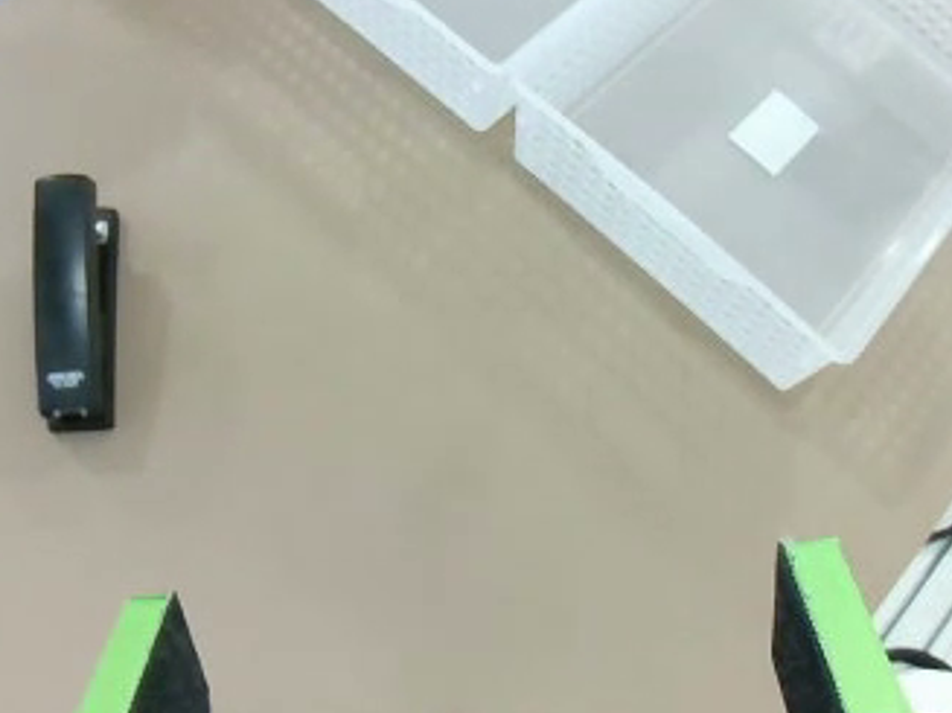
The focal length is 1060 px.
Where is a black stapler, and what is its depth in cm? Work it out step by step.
Position in the image: (80, 234)
Opposite edges: (75, 176), (75, 429)
Apparent size = 429 - 176 = 253 px
Physical size ≈ 11.9 cm
Distance from the camera = focal length * physical size / apparent size = 1060 * 11.9 / 253 = 49.9 cm
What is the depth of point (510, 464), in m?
0.501
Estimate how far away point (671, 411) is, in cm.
51.6
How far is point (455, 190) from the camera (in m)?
0.560
